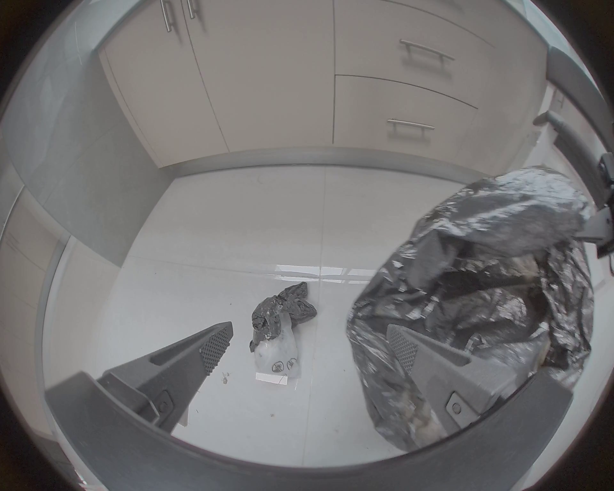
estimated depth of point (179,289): 39.6 centimeters
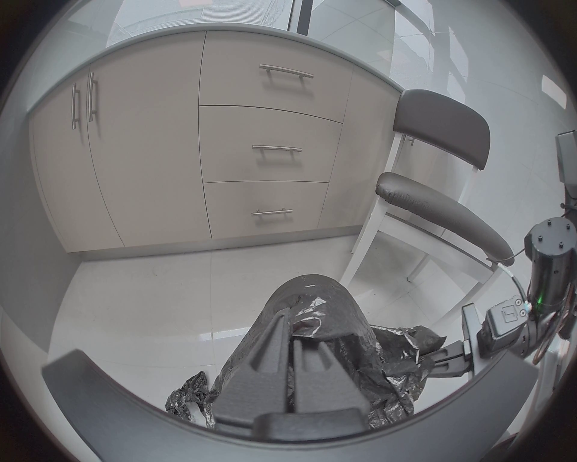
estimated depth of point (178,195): 42.3 centimeters
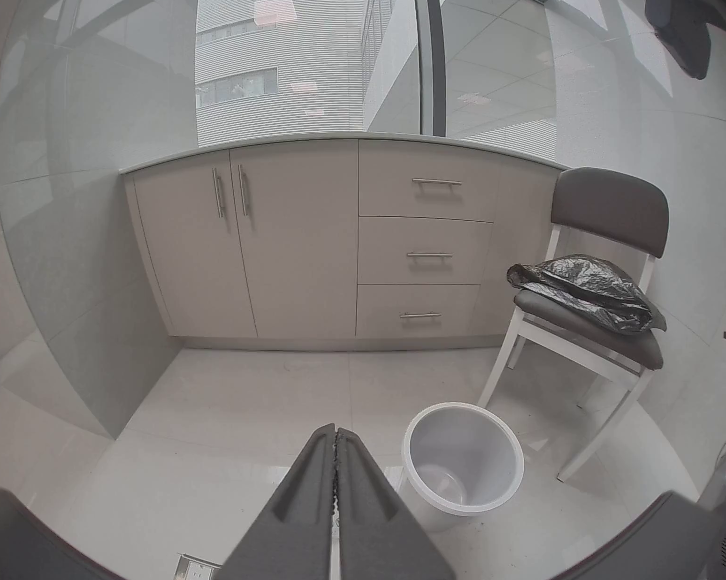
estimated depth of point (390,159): 64.8 centimeters
